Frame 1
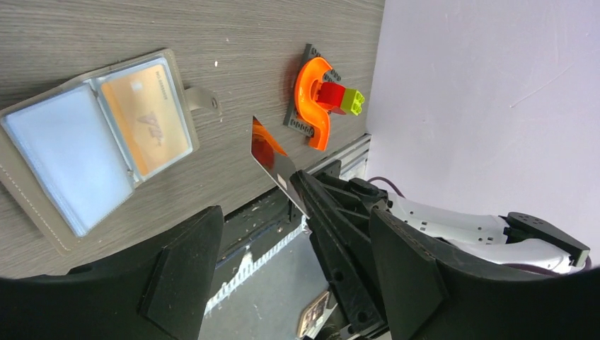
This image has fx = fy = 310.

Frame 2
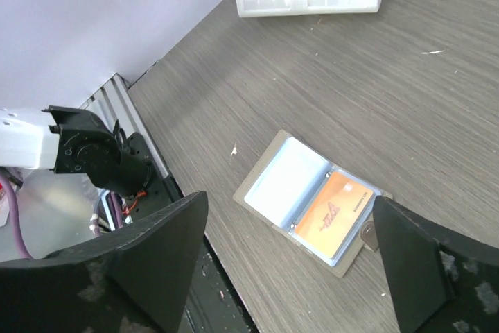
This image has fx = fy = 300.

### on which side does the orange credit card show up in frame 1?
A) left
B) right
A)

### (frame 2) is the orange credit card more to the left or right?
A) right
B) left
A)

